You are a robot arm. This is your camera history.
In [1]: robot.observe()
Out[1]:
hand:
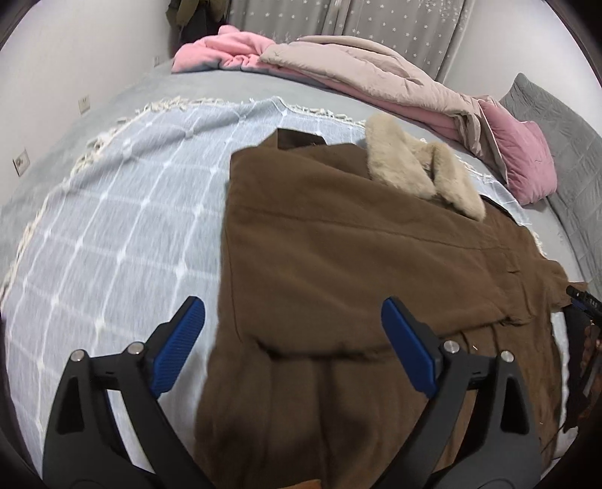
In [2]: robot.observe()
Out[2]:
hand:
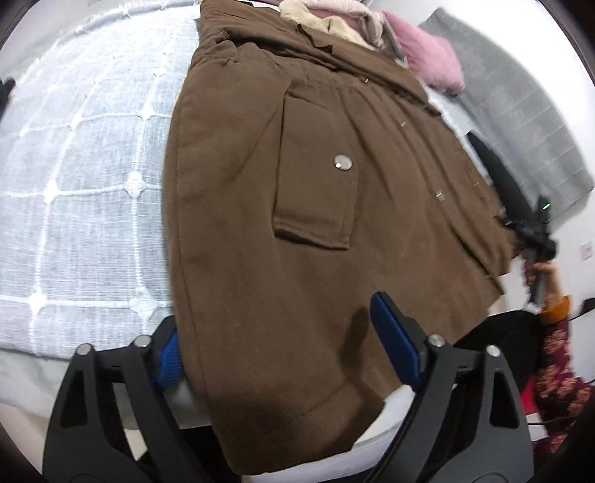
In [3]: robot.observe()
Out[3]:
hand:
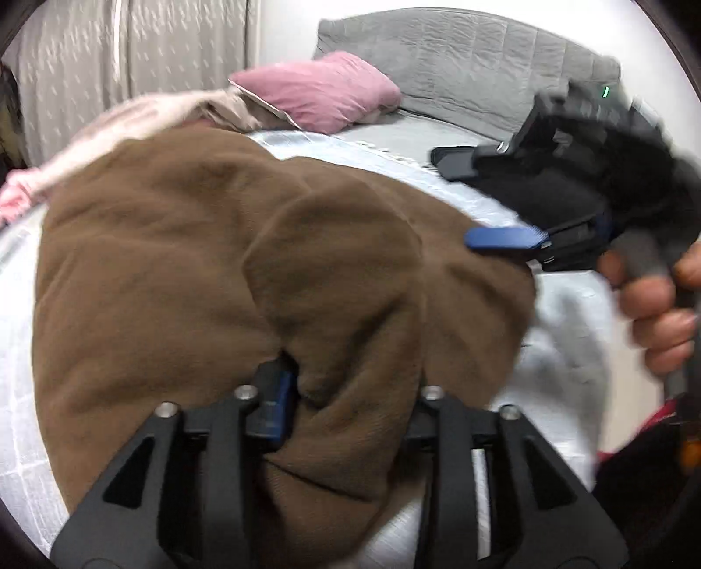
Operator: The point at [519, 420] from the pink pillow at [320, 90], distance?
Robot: ~0.898 meters.
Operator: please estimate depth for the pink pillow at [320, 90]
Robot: ~0.686 meters.
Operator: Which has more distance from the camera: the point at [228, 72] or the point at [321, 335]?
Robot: The point at [228, 72].
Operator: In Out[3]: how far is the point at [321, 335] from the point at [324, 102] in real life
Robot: ~0.819 meters.
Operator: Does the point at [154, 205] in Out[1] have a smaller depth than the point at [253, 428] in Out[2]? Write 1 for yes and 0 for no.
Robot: 0
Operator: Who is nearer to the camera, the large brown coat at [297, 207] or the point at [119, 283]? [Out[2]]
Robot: The point at [119, 283].
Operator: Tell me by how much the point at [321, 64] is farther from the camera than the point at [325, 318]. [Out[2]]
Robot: ~0.130 meters.
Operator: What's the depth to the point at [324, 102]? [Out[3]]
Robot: ~0.685 meters.
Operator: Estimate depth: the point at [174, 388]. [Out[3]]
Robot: ~0.082 meters.
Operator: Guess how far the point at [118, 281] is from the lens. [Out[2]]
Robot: ~0.084 meters.
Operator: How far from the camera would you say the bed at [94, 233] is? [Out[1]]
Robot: ~0.177 meters.
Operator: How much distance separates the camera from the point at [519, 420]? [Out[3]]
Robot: ~0.061 meters.
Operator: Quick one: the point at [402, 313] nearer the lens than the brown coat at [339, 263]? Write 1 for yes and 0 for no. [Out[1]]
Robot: 1
